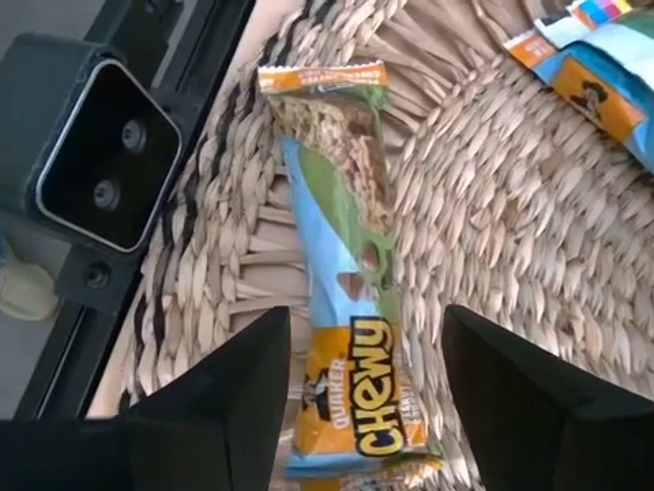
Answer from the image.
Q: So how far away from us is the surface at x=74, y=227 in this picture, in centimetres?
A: 11.3
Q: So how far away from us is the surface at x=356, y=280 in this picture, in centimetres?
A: 11.8
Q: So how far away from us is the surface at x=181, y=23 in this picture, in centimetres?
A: 16.5
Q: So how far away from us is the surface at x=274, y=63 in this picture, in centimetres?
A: 16.0
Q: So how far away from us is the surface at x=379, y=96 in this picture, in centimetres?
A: 14.1
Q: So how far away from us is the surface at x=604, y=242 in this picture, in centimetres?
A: 13.4
